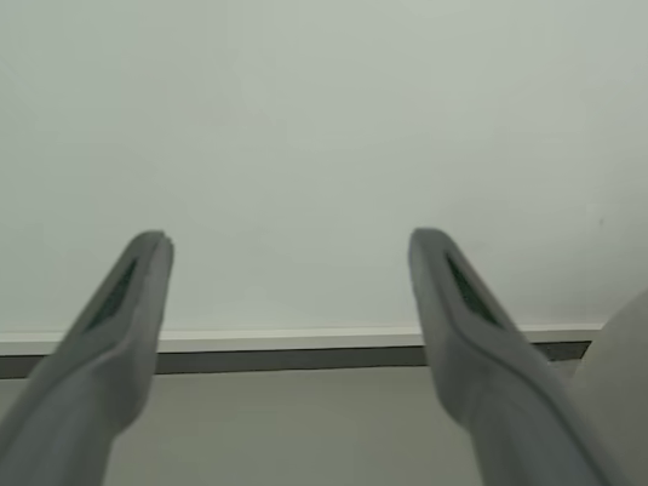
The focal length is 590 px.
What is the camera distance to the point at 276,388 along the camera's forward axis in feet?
2.698

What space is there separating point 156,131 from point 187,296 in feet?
0.735

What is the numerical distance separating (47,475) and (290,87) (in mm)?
590

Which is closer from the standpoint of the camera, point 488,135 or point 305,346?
point 488,135

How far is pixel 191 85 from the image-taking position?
1.942 feet

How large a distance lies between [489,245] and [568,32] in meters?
0.287

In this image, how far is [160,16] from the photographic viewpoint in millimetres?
546

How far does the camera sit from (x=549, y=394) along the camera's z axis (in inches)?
2.97

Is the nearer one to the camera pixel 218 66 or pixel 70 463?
pixel 70 463

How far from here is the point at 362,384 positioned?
2.819ft

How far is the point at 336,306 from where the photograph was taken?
0.809m

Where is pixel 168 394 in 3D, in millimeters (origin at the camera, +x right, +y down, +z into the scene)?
(-202, 197, 772)

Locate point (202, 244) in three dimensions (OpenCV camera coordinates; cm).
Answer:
(-14.4, 0.1, 70.1)

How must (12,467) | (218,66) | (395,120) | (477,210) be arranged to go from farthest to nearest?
(477,210) → (395,120) → (218,66) → (12,467)

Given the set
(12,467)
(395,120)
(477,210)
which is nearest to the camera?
(12,467)

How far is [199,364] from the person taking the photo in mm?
799

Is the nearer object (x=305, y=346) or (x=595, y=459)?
(x=595, y=459)

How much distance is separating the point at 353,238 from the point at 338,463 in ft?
0.905

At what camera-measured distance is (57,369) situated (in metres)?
0.075

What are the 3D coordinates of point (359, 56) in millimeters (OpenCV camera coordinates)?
(37, -199, 621)

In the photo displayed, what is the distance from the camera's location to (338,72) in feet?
2.050

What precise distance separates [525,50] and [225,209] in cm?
38.3

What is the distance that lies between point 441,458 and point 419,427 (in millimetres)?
51
